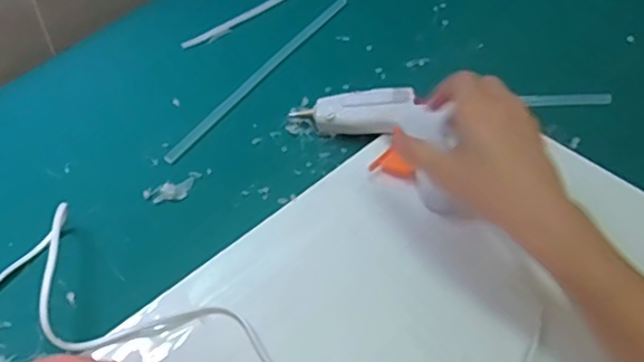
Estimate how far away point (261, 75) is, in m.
0.589
